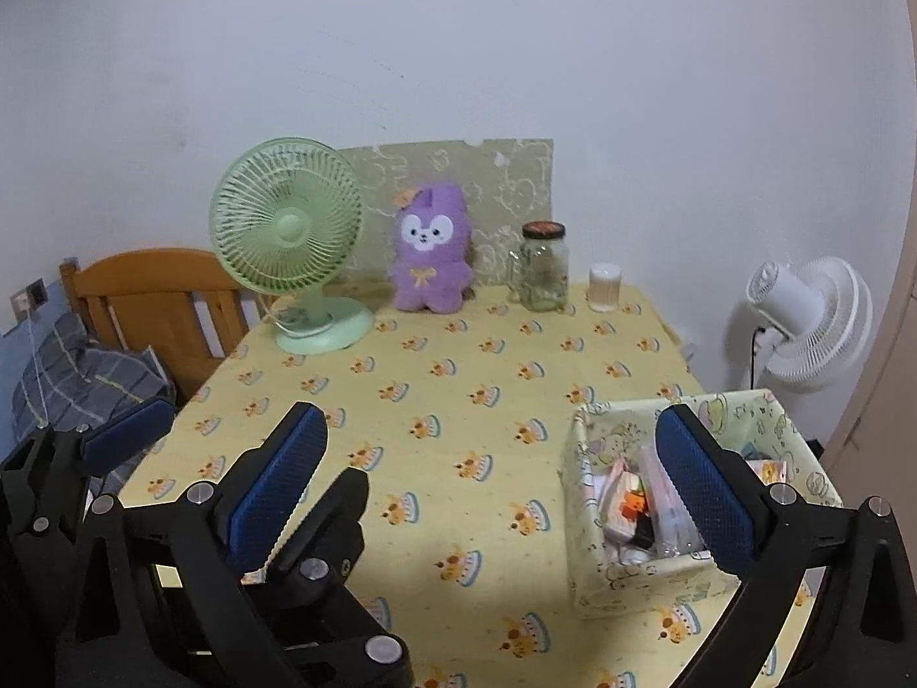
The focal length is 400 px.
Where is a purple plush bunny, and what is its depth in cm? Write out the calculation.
Pixel: (430, 257)
Endpoints: (431, 185), (431, 312)
Size in the image = 312 - 185 = 127 px
Physical size ≈ 22.3 cm
Depth = focal length * physical size / size in the image = 400 * 22.3 / 127 = 70.2 cm
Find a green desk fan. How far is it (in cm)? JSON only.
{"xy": [292, 244], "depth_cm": 46.2}
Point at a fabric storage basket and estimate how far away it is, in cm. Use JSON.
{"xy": [582, 505], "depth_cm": 23.3}
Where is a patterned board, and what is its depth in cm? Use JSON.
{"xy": [500, 192], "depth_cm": 71.8}
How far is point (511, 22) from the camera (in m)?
0.58
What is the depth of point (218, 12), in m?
0.54
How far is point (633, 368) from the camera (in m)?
0.52
